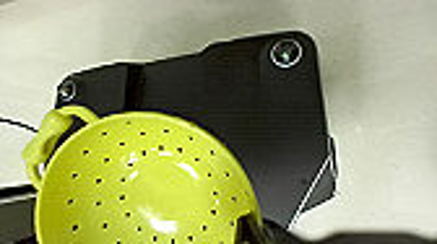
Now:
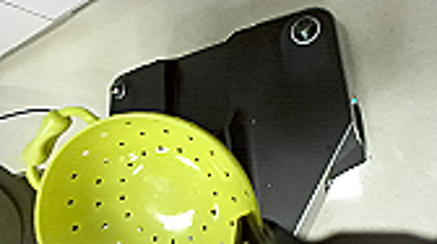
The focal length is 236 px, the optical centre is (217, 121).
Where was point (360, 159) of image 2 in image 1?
[328, 195]
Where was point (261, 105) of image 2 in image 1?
[234, 126]
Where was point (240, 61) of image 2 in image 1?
[215, 75]
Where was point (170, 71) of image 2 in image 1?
[133, 76]
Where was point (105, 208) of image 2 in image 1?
moved
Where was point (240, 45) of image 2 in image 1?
[217, 58]
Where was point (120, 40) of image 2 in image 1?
[79, 34]
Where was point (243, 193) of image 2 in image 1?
moved
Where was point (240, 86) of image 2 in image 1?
[213, 103]
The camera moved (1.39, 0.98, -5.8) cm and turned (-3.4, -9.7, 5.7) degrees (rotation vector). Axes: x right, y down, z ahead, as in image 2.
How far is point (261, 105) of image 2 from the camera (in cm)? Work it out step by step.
Match in image 1: (234, 126)
Lens distortion: small
Corrected for the turn = (234, 126) rotated by (3.4, 9.7, -5.7) degrees = (275, 108)
Disparity in x = 275 - 261 = 14 px
Pixels from centre = 275 - 217 = 58 px
Depth = (focal length × move right - pixels from centre × move ahead) / disparity = (236 × 1.39 - 58 × (-5.8)) / 14 = (328.04 - (-336.4)) / 14 = 664.44 / 14 = 47.5 cm
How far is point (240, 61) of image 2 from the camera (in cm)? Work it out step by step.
Match in image 1: (215, 75)
Lens distortion: small
Corrected for the turn = (215, 75) rotated by (3.4, 9.7, -5.7) degrees = (250, 58)
Disparity in x = 250 - 240 = 10 px
Pixels from centre = 250 - 217 = 33 px
Depth = (focal length × move right - pixels from centre × move ahead) / disparity = (236 × 1.39 - 33 × (-5.8)) / 10 = (328.04 - (-191.4)) / 10 = 519.44 / 10 = 51.9 cm
